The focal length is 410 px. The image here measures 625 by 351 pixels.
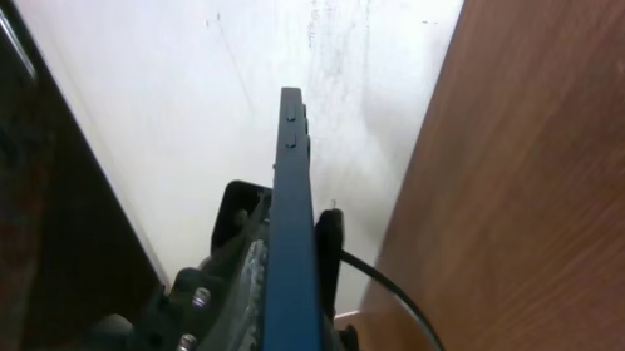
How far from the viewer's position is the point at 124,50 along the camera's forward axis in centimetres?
35.2

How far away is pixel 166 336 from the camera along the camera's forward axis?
0.15m

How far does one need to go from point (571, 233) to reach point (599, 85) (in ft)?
0.36

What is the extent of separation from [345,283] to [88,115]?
1.941 feet

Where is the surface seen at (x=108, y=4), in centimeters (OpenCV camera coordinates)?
(-16.4, -13.7, 31.9)

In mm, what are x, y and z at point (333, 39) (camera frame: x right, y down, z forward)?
(20, -131, 395)

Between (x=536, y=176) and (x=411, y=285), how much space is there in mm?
336

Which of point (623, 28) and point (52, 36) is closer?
point (623, 28)

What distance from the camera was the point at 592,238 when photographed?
0.952 feet

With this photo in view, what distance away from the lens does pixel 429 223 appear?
20.94 inches

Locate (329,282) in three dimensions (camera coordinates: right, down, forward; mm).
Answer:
(5, 32, 120)

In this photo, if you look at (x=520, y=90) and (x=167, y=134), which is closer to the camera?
(x=520, y=90)

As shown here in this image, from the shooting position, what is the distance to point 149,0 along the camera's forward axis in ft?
1.06

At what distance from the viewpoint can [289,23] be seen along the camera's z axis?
370 millimetres

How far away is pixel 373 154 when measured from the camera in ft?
1.77

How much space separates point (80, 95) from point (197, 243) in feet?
0.96

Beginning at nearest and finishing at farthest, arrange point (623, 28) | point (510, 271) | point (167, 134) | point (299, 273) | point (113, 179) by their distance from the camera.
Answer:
point (299, 273)
point (623, 28)
point (510, 271)
point (167, 134)
point (113, 179)

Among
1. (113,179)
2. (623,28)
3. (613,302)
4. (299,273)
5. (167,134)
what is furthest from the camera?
(113,179)

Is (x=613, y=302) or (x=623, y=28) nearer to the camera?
(x=623, y=28)

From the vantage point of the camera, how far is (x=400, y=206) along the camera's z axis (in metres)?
0.62

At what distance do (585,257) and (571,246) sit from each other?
0.043 ft

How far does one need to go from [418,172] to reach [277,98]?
22.2 cm

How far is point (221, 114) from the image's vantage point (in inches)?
16.93
